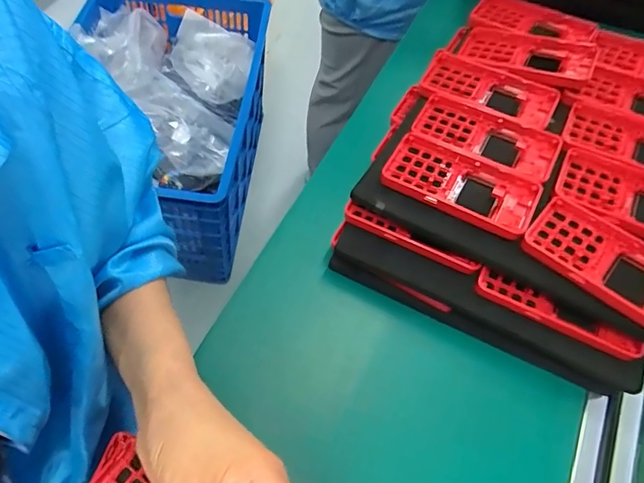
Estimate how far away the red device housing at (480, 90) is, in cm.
44.9
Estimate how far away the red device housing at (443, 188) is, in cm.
39.2
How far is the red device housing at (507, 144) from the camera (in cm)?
41.8
